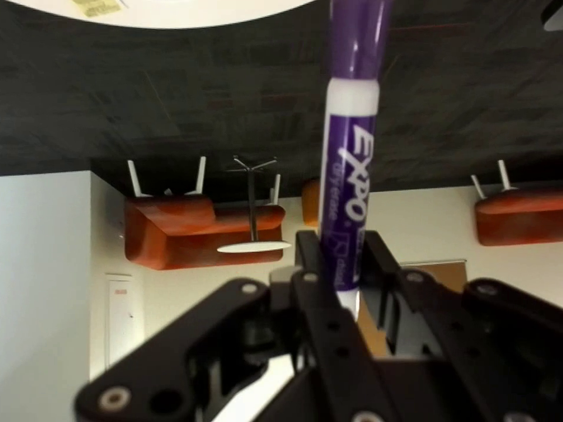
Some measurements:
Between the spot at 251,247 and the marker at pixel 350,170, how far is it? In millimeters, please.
3525 millimeters

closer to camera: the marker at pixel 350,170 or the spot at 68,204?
the marker at pixel 350,170

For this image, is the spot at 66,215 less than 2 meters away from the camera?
no

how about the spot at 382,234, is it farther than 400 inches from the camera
no

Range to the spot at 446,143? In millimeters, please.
3688 millimeters

